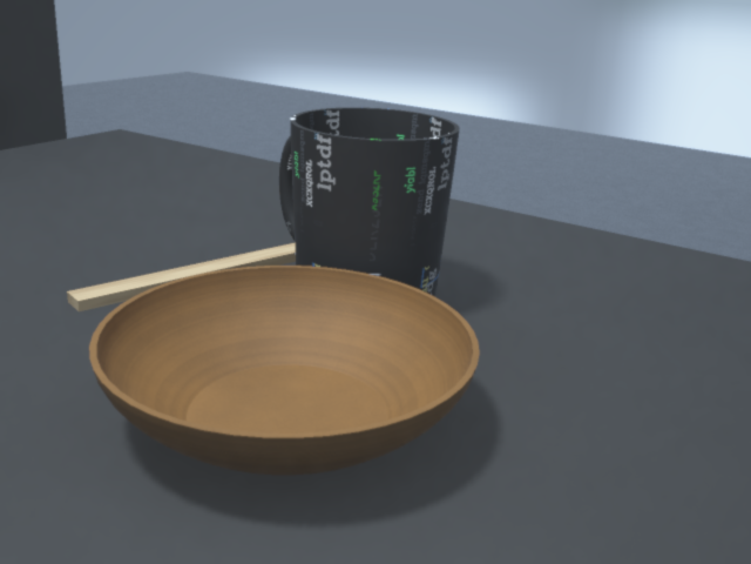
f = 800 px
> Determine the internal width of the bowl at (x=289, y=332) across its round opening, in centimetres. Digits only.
13.7
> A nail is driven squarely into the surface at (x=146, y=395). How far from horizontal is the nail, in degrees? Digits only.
49
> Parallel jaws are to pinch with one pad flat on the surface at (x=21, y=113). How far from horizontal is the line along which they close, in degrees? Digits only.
0
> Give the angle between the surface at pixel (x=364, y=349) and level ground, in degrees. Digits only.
37
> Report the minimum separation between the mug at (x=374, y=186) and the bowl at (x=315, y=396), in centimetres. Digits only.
0.9
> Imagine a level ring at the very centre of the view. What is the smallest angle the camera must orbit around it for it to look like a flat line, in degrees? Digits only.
22
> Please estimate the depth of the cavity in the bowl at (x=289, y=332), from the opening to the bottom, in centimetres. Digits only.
3.4
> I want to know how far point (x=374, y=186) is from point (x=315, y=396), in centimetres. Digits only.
9.7
